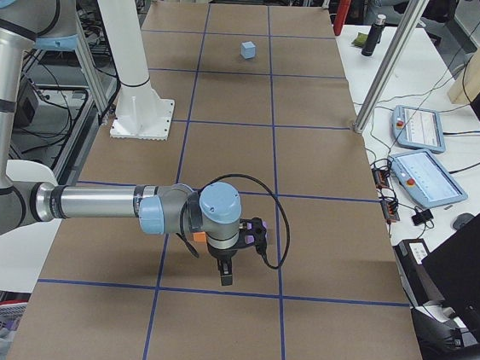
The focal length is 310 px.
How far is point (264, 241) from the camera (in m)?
0.70
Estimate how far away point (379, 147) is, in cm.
153.1
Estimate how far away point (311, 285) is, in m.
1.03
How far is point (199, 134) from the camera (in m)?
1.43
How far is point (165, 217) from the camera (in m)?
0.59
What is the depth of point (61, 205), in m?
0.71
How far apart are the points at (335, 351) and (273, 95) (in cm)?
118.6
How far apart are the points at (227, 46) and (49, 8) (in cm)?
143.5
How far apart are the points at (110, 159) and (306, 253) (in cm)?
87.8
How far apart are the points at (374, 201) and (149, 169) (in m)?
0.90
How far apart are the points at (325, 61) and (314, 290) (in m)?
1.34
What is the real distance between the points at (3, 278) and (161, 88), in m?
1.18
